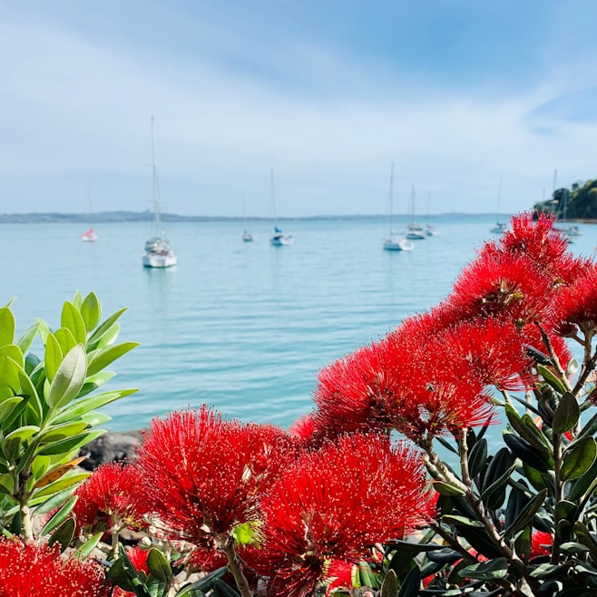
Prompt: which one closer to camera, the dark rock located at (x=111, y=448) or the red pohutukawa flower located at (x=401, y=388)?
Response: The red pohutukawa flower.

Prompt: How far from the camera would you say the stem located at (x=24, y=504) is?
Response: 520 millimetres.

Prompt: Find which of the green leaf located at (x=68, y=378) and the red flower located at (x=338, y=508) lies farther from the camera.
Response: The green leaf.

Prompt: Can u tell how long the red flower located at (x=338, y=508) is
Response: 111 millimetres.

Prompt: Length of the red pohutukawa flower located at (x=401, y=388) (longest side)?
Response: 122 millimetres.

